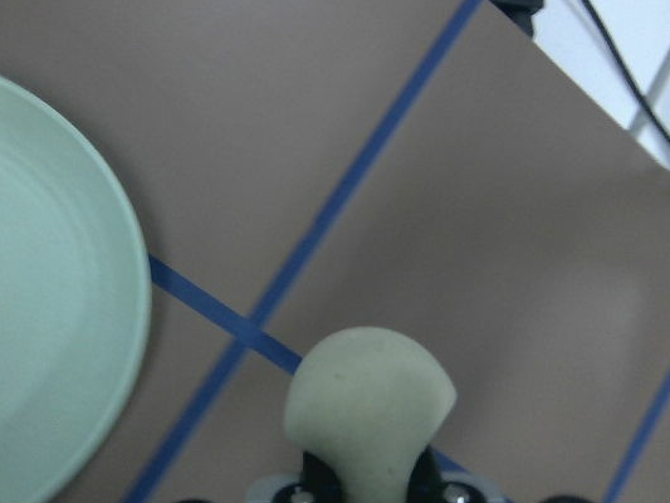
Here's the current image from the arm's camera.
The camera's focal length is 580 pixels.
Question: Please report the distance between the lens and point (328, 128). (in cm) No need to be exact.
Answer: 30cm

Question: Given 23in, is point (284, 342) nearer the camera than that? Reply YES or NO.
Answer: YES

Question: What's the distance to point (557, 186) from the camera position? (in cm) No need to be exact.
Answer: 36cm

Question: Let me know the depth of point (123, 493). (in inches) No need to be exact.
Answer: 10in

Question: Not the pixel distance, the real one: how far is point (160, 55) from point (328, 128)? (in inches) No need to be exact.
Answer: 4in

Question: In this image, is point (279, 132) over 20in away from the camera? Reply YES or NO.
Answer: NO

